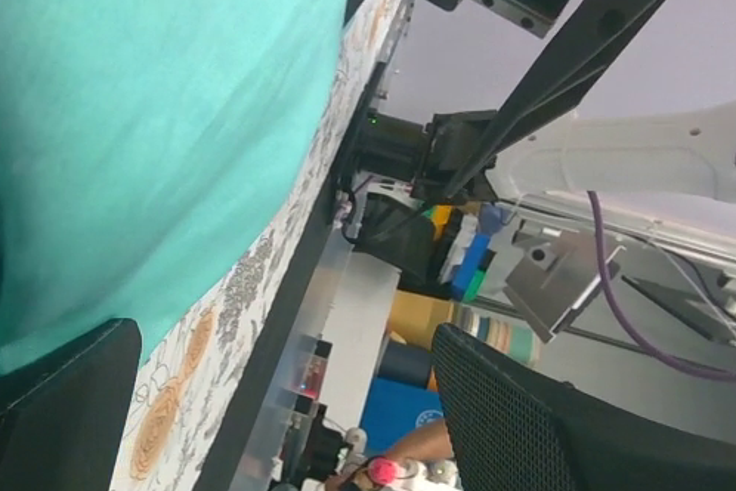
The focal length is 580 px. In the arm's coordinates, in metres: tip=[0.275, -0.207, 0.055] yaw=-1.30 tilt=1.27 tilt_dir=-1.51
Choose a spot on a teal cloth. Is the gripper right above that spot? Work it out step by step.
Teal cloth: at (76, 92)
Where the gripper would land: (160, 297)
Gap right in the image ≈ -0.007 m
Gap up in the image ≈ 0.083 m
Image right, in the arm's axes = (cos(yaw), sin(yaw)) = (cos(-1.30), sin(-1.30)) = (0.267, -0.964)
Image up, in the arm's axes = (-sin(yaw), cos(yaw)) = (0.964, 0.267)
Move = gap right × image right + gap up × image up = -0.007 × (0.267, -0.964) + 0.083 × (0.964, 0.267) = (0.078, 0.029) m
New position = tip + move = (0.275, -0.207) + (0.078, 0.029) = (0.353, -0.178) m
Distance to move = √(0.078² + 0.029²) = 0.083 m
Lined up (within 0.02 m)? 0.083 ≥ 0.02, so no
